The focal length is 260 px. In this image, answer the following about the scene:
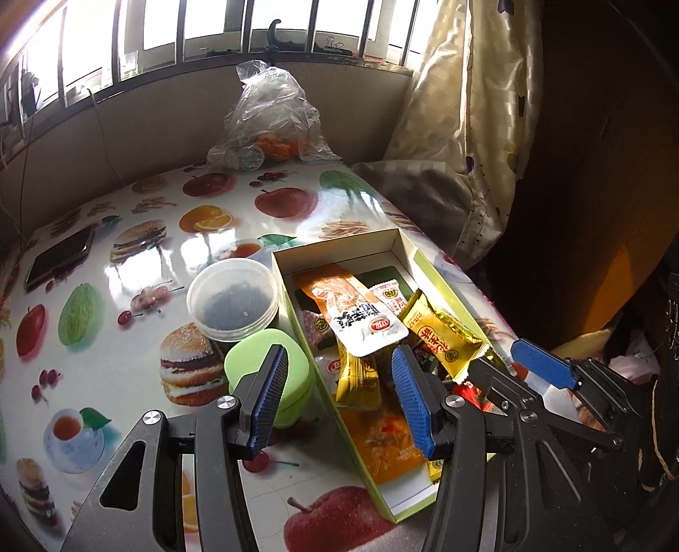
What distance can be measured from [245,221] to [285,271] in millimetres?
117

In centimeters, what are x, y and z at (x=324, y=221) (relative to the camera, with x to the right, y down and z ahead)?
(-1.7, -8.4, 33.9)

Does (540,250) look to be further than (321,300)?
Yes

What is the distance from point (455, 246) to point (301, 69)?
0.546m

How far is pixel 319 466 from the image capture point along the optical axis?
15.8 cm

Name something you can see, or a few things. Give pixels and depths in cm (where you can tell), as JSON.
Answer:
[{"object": "orange-and-white packet", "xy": [356, 310], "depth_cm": 21.5}, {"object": "plastic bag", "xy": [267, 123], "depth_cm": 36.2}, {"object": "open cardboard box", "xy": [420, 259], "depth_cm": 26.7}, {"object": "phone", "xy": [59, 259]}, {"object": "green lidded case", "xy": [298, 372], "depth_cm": 14.1}]

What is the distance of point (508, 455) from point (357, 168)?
2.262 feet

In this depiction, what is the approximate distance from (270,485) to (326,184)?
404 millimetres

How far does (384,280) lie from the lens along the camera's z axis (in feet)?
0.912

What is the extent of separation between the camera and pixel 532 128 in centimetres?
40.0

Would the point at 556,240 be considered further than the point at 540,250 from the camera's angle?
No

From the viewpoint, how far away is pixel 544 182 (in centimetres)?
55.4

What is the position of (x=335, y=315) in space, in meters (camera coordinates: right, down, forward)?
(-0.002, 0.025, 0.211)

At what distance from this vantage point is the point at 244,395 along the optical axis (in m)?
0.082

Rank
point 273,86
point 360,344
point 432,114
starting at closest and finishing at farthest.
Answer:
point 360,344 → point 273,86 → point 432,114

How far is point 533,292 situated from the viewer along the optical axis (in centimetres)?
73.2

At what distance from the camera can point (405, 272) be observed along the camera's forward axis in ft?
0.952

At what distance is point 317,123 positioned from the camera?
0.376 m
